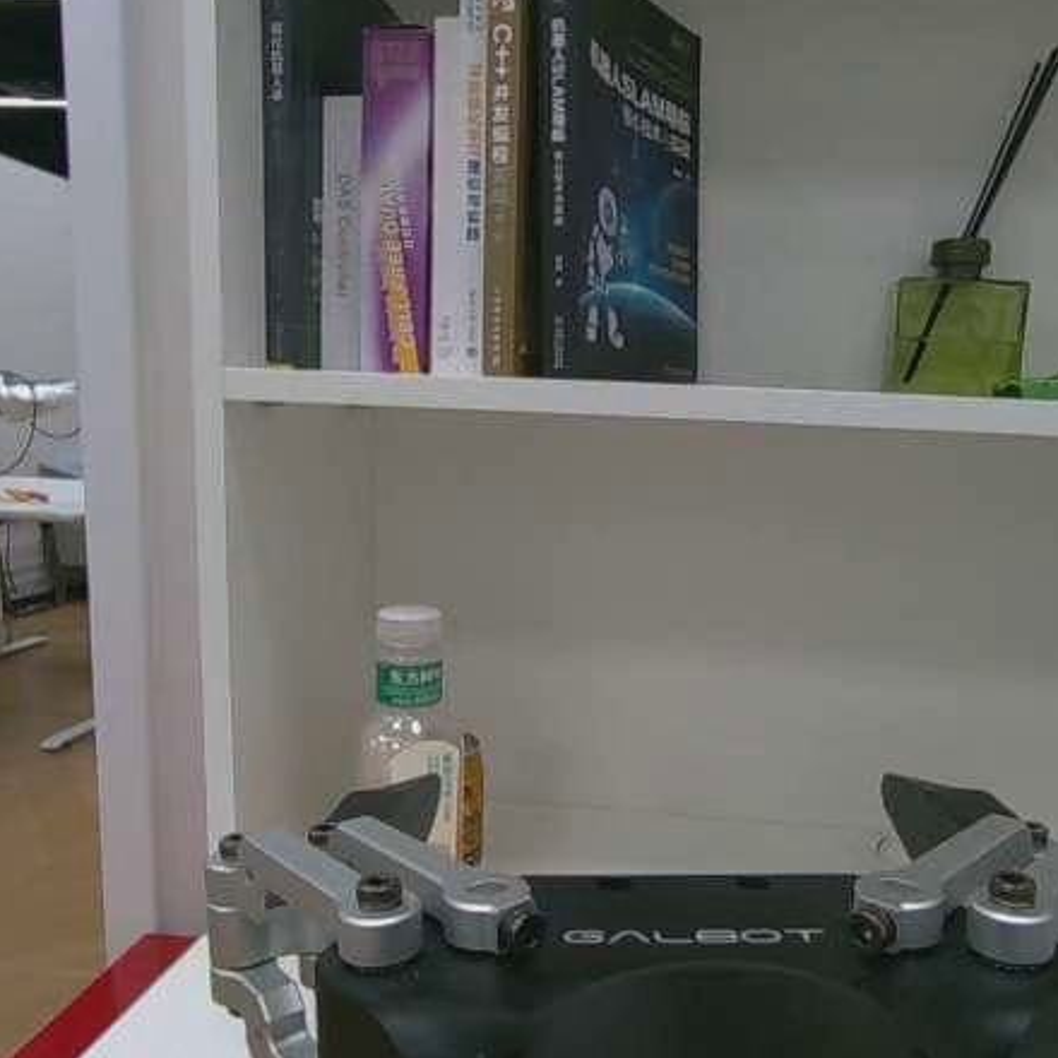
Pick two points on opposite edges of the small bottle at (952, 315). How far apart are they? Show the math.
Real size ≈ 8.9 cm
Edge pixels: (895, 310), (1025, 323)
Size in the image = √((1025 − 895)² + (323 − 310)²) = 131 px
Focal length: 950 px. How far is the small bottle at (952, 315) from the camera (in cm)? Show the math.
Depth = focal length × real size ÷ size in the image = 950 × 8.9 ÷ 131 = 64.5 cm
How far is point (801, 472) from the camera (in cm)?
73.6
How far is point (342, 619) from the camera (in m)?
0.722
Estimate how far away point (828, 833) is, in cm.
76.3
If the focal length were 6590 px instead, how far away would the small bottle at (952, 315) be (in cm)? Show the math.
Depth = focal length × real size ÷ size in the image = 6590 × 8.9 ÷ 131 = 447.7 cm
